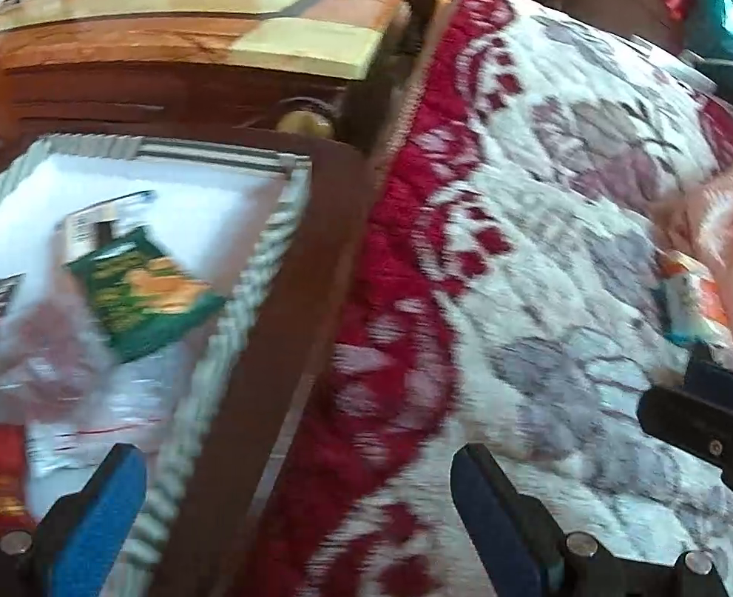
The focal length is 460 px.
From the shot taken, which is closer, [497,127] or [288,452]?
[288,452]

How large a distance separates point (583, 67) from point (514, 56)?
0.311 ft

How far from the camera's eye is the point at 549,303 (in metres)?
0.297

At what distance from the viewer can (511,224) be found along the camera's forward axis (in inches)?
13.69

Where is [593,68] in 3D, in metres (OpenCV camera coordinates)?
(0.290, -0.283, 0.461)

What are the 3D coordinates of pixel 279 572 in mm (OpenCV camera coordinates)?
(-36, 124, 177)

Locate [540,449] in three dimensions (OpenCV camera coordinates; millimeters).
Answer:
(93, 76, 216)

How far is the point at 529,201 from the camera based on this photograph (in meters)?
0.377

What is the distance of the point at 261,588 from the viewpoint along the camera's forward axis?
0.561 ft

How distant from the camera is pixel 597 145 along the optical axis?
0.441m

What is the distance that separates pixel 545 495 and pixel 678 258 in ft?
0.972

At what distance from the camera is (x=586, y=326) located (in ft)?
0.957

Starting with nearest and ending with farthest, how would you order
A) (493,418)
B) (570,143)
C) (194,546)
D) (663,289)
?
1. (194,546)
2. (493,418)
3. (663,289)
4. (570,143)

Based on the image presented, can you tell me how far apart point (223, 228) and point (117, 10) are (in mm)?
674

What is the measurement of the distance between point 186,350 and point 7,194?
0.746 feet

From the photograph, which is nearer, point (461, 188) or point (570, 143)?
point (461, 188)

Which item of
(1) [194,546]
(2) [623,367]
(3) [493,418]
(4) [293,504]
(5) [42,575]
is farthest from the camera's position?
(2) [623,367]

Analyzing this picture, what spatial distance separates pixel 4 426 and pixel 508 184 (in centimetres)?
40.4

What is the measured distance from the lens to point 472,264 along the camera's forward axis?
30.8 cm

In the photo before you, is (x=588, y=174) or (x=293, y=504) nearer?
(x=293, y=504)

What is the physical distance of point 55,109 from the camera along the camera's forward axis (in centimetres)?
58.6

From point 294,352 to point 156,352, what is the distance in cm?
7.9

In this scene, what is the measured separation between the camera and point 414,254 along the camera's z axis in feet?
1.037
